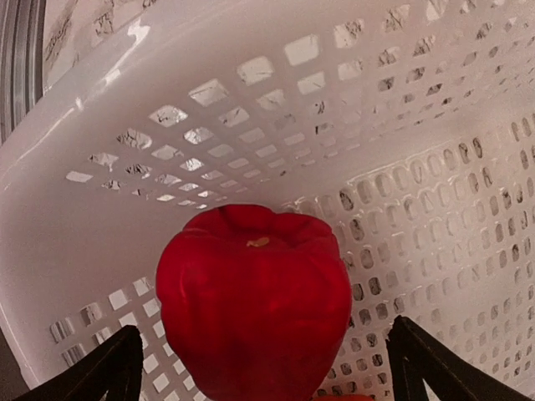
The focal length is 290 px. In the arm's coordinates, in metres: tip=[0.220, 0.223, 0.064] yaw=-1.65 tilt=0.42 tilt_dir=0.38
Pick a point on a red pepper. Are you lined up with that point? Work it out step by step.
Red pepper: at (253, 288)
Going straight down, the gripper lands at: (263, 344)
Offset right in the image ~ 0.001 m
Offset up in the image ~ 0.028 m
Image right, in the arm's axes = (cos(yaw), sin(yaw)) = (cos(-1.65), sin(-1.65)) = (-0.079, -0.997)
Image up, in the arm's axes = (-sin(yaw), cos(yaw)) = (0.997, -0.079)
Move = offset right * image right + offset up * image up = 0.001 * (-0.079, -0.997) + 0.028 * (0.997, -0.079) = (0.028, -0.003) m
Goal = tip + move = (0.220, 0.223) + (0.028, -0.003) = (0.248, 0.220) m
Distance to move = sqrt(0.028**2 + (-0.003)**2) = 0.028 m
Lined up (within 0.02 m)? 0.028 >= 0.02, so no
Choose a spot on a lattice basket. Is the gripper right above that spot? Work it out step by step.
Lattice basket: at (426, 154)
Going straight down, the gripper lands at: (263, 344)
Offset right in the image ~ 0.073 m
Offset up in the image ~ 0.070 m
Image right, in the arm's axes = (cos(yaw), sin(yaw)) = (cos(-1.65), sin(-1.65)) = (-0.079, -0.997)
Image up, in the arm's axes = (-sin(yaw), cos(yaw)) = (0.997, -0.079)
Move = offset right * image right + offset up * image up = 0.073 * (-0.079, -0.997) + 0.070 * (0.997, -0.079) = (0.064, -0.078) m
Goal = tip + move = (0.220, 0.223) + (0.064, -0.078) = (0.284, 0.145) m
Distance to move = sqrt(0.064**2 + (-0.078)**2) = 0.101 m
Lined up (within 0.02 m)? 0.101 >= 0.02, so no
